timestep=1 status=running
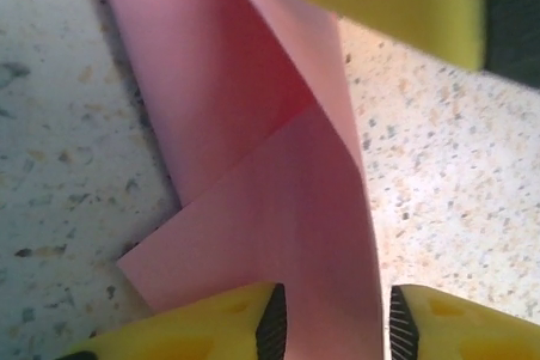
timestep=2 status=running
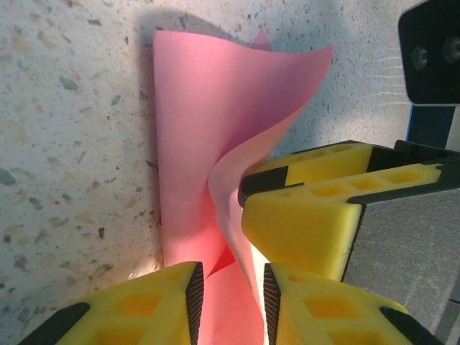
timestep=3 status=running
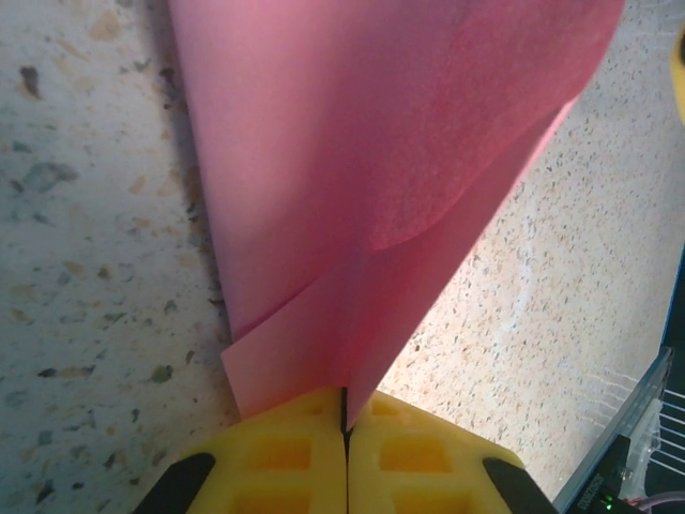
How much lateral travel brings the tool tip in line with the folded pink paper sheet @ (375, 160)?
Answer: 0.5 cm right.
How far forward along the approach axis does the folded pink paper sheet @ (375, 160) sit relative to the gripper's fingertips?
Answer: 1.2 cm.
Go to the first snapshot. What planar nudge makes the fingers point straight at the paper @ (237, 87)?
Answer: 2.2 cm left; 3.7 cm up.
